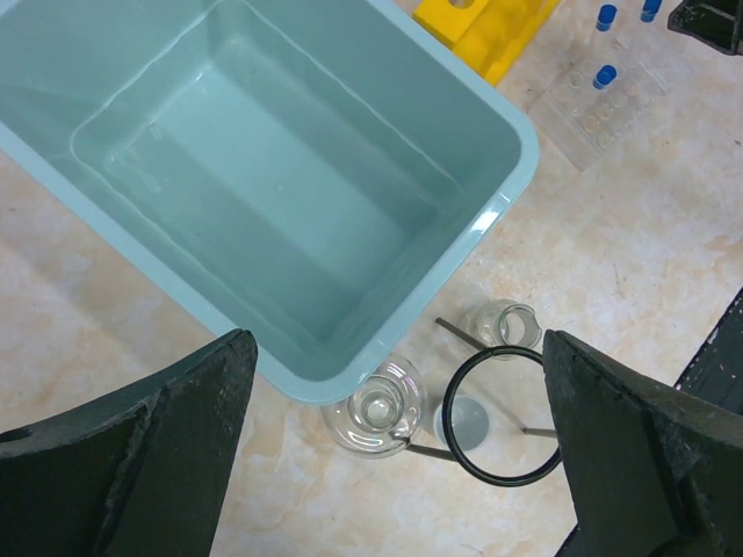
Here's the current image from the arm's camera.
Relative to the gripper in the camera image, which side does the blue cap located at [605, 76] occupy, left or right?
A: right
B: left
A
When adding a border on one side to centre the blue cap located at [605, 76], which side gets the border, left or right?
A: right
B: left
A
